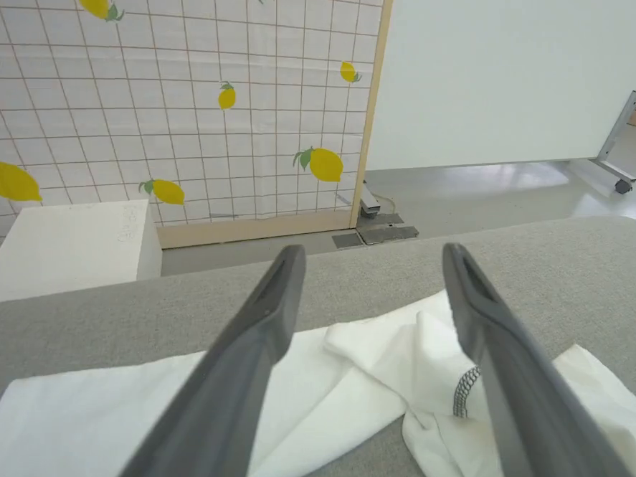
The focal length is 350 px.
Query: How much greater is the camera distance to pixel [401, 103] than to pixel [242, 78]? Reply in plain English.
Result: Just about 320 millimetres.
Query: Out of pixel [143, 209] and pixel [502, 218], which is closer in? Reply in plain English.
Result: It's pixel [143, 209].
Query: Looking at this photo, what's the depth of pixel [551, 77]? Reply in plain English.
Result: Its depth is about 1058 millimetres.
